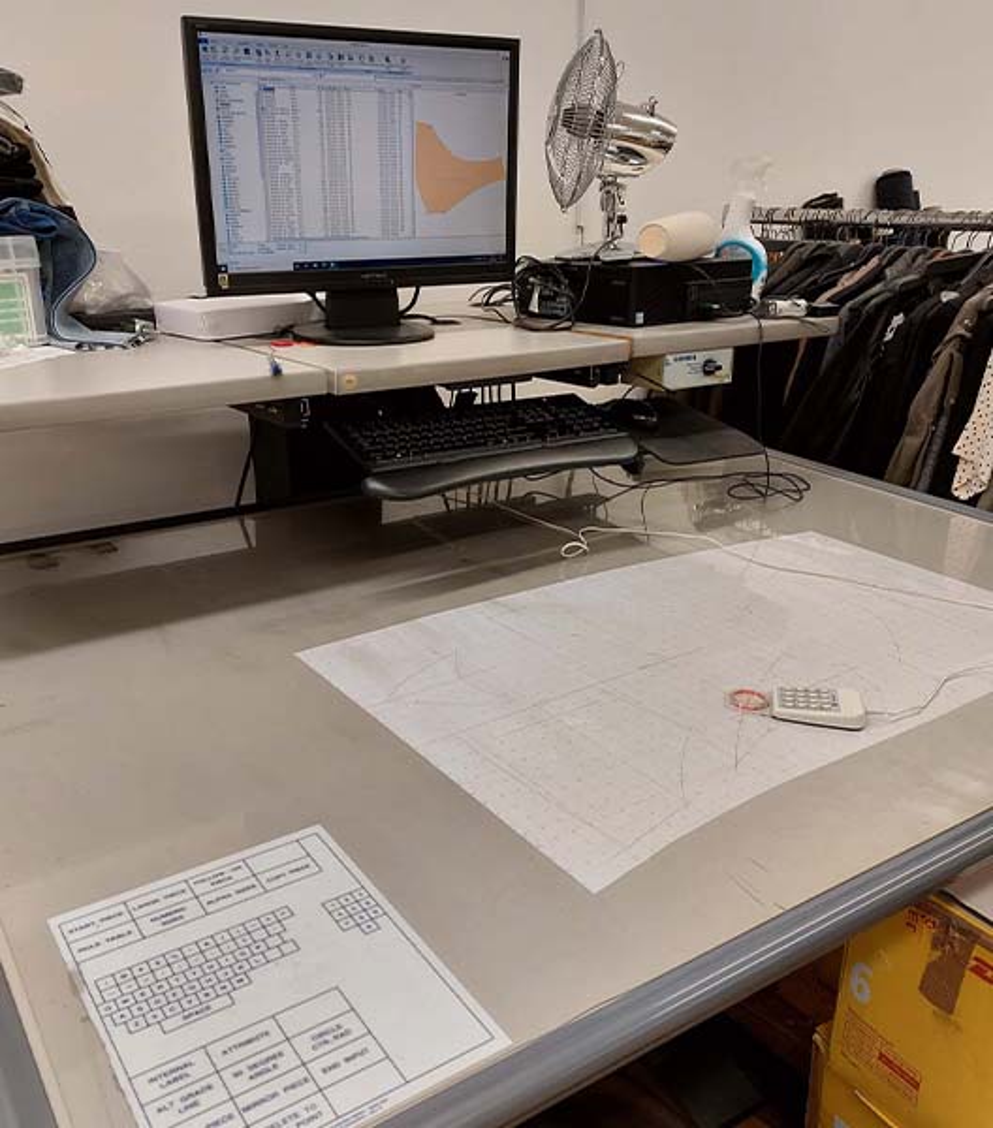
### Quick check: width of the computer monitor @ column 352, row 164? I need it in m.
0.5

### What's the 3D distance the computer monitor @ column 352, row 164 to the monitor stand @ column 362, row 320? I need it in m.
0.2

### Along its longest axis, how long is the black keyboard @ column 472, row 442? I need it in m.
0.4

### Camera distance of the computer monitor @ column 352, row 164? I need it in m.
2.1

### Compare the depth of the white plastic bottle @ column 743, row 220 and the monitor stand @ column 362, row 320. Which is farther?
white plastic bottle

